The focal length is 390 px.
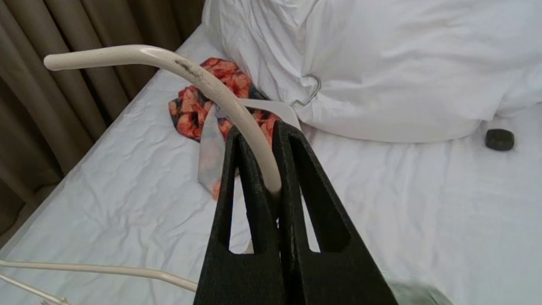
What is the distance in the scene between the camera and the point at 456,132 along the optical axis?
940 mm

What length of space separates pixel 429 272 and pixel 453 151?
12.78 inches

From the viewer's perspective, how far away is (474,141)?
972 mm

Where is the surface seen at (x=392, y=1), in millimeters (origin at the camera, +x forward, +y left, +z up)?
(867, -264, 332)

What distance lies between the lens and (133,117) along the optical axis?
1.151 metres

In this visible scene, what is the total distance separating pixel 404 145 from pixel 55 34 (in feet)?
4.591

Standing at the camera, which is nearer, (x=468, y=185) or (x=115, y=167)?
(x=468, y=185)

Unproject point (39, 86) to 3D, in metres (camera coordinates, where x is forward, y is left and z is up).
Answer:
(1.479, 0.938, 0.267)

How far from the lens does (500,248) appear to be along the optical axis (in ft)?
2.612

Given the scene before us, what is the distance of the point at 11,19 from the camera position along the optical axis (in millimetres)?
1367

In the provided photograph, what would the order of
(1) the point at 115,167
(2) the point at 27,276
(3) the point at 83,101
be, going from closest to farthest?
(2) the point at 27,276, (1) the point at 115,167, (3) the point at 83,101

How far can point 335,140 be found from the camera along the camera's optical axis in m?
1.019

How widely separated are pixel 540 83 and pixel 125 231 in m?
0.986

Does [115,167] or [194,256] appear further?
[115,167]

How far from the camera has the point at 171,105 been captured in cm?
110.8

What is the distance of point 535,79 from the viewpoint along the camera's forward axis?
88.0cm

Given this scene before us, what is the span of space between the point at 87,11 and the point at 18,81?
428 millimetres

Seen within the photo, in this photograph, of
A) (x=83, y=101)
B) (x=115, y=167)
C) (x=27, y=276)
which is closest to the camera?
(x=27, y=276)

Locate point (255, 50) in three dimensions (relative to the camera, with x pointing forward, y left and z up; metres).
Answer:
(1.102, 0.048, 0.290)

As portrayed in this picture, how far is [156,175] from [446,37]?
0.758 meters

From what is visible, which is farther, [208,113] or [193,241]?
[208,113]

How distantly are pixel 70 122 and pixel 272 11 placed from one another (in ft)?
3.696

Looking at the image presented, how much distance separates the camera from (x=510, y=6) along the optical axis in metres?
0.863
